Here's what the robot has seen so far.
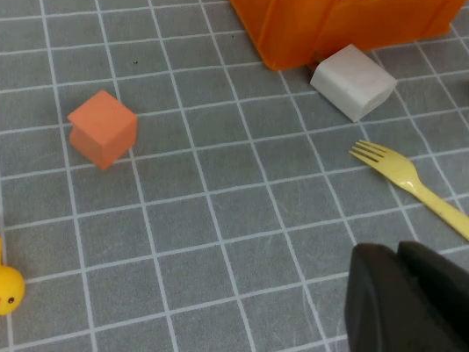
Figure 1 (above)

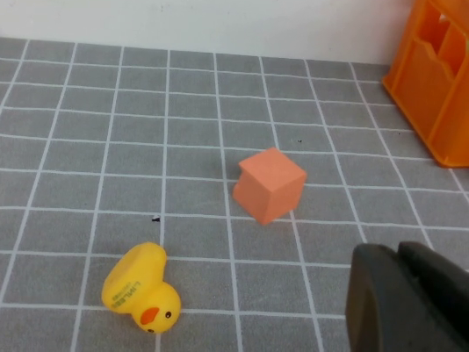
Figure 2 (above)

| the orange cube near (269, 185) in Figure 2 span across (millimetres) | 57 |
